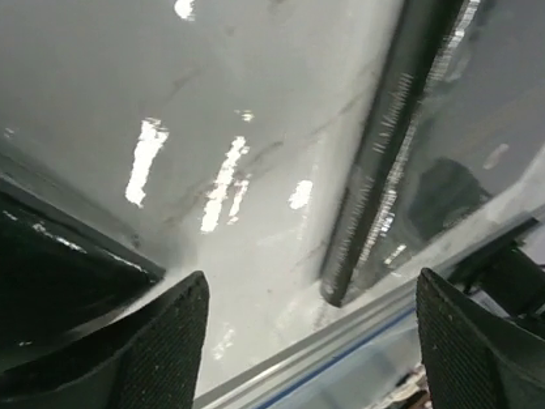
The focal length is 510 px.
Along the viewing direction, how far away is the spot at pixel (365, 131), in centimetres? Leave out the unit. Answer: 16.9
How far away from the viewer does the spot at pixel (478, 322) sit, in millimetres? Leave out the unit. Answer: 100
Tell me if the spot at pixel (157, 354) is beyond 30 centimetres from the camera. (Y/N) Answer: N.
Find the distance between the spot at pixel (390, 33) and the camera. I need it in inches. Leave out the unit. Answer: 5.5
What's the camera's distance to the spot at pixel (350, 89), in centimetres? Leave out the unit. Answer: 14.7
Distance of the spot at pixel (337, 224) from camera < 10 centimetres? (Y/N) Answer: N.
